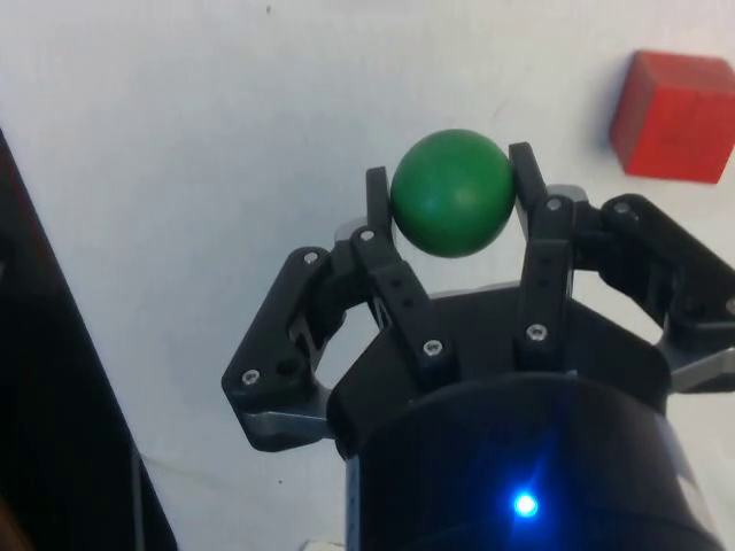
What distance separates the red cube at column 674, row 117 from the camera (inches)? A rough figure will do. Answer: about 14 in
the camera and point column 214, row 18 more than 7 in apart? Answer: yes
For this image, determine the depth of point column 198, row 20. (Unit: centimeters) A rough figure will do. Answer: about 39 cm
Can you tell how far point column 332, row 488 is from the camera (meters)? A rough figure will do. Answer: about 0.63 m
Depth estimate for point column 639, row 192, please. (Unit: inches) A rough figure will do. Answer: about 17 in
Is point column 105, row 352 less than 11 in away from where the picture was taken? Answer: no
